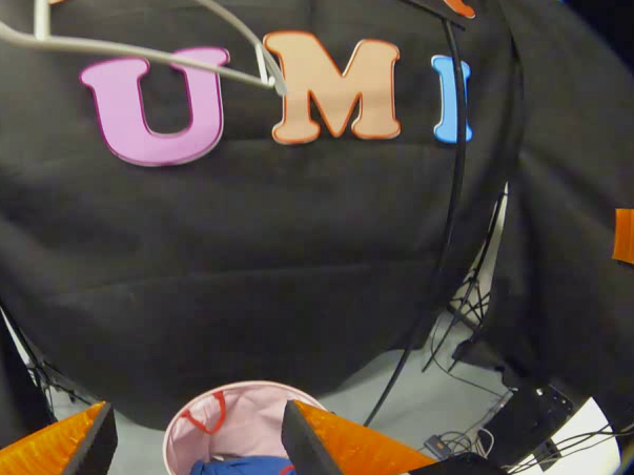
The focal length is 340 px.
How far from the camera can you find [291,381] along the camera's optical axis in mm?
931

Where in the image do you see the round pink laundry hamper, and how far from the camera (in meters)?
[195,424], 0.554 meters

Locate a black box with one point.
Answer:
(526, 410)

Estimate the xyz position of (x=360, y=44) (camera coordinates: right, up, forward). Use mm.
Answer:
(149, 500, 667)

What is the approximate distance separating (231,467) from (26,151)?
3.244ft

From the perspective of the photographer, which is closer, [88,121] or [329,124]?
[88,121]

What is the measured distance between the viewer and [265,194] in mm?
720

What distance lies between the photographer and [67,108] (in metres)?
0.508

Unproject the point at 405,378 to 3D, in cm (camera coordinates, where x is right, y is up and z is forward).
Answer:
(38.1, -58.0, 116.8)

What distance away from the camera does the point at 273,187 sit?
28.41 inches

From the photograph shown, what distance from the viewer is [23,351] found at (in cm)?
61.2

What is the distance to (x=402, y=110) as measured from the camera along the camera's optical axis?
2.507 feet

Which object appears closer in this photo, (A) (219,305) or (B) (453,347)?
(A) (219,305)

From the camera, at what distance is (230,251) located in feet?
2.389

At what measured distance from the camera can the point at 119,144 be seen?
575mm

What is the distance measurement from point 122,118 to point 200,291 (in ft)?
1.561

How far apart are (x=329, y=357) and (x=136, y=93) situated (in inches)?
36.62

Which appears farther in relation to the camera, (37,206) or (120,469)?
(120,469)

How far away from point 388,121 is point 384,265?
405mm
